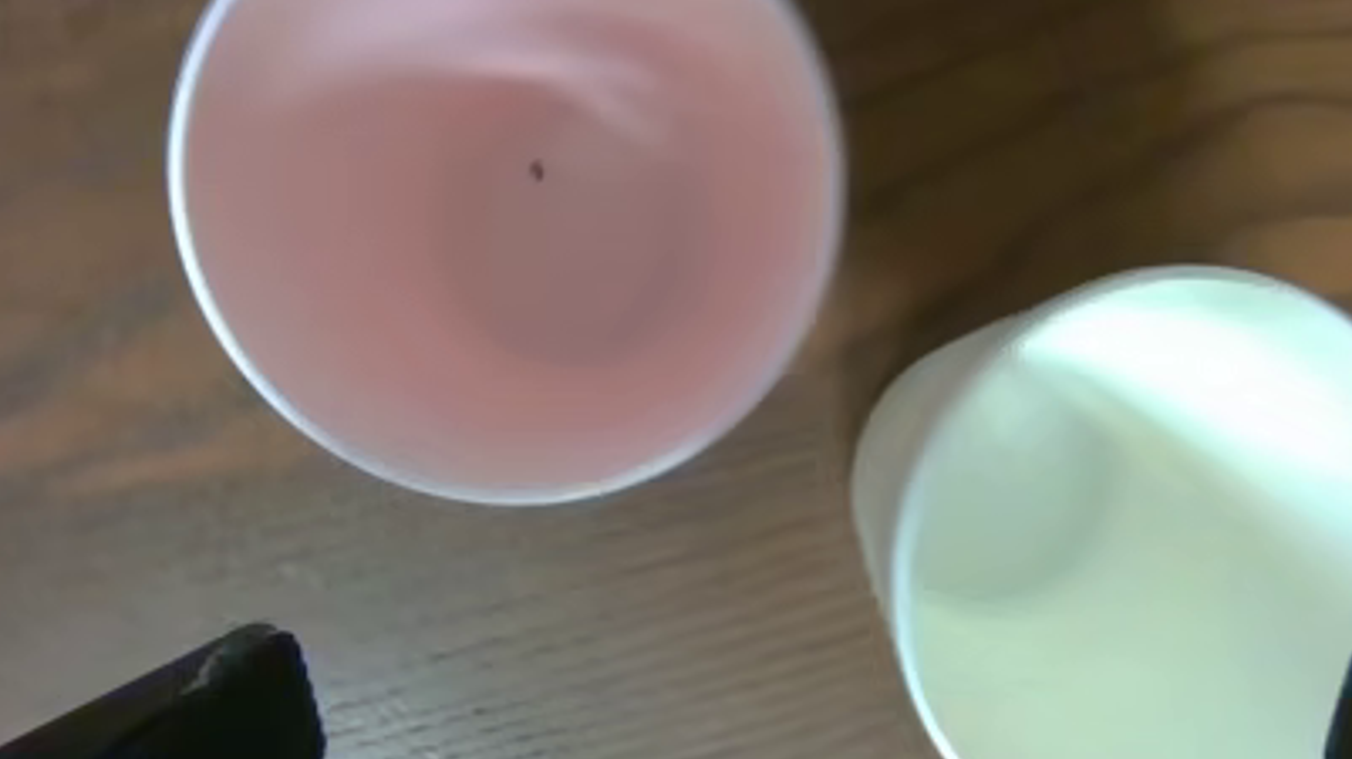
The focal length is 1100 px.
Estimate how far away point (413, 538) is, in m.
0.207
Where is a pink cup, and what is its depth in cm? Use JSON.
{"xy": [514, 160], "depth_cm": 20.8}
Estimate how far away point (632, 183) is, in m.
0.210
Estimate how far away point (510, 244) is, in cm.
20.8
